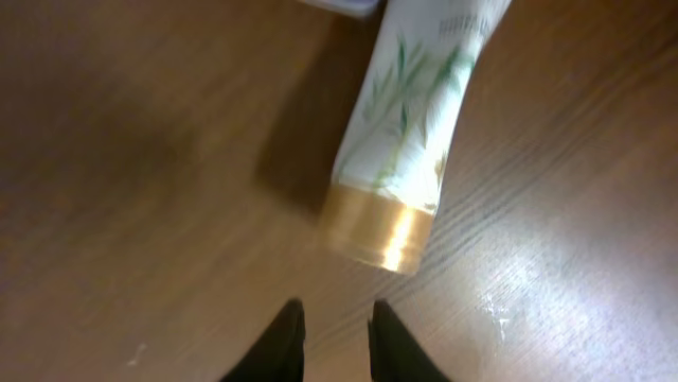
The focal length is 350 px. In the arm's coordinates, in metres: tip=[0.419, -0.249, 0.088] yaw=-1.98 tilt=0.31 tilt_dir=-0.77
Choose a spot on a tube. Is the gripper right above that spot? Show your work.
Tube: pixel (379, 208)
Going straight down, the gripper lands at: (317, 230)
Offset right in the image ≈ 0.023 m
Offset up in the image ≈ 0.021 m
Image right, in the arm's axes = (cos(yaw), sin(yaw)) = (cos(-1.98), sin(-1.98)) = (-0.398, -0.917)
Image up, in the arm's axes = (-sin(yaw), cos(yaw)) = (0.917, -0.398)
Move = offset right × image right + offset up × image up = 0.023 × (-0.398, -0.917) + 0.021 × (0.917, -0.398) = (0.010, -0.029) m
Goal = tip + move = (0.419, -0.249) + (0.010, -0.029) = (0.429, -0.278) m
Length of the move = √(0.010² + (-0.029)²) = 0.031 m
Lined up (within 0.02 m)? 0.031 ≥ 0.02, so no
